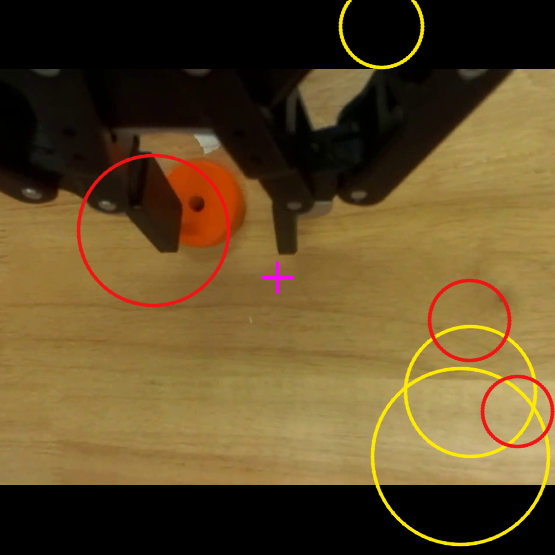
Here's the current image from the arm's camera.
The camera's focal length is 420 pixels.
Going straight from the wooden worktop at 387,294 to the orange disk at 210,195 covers 3.3 inches.
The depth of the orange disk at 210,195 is 7.1 inches.
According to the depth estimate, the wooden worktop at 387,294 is 6.8 inches from the camera.
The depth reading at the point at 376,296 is 6.9 inches.
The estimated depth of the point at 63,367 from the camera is 8.3 inches.
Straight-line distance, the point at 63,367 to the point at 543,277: 8.5 inches.
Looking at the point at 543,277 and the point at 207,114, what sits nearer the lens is the point at 207,114.
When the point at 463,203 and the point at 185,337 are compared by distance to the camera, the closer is the point at 463,203.
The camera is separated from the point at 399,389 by 6.8 inches.
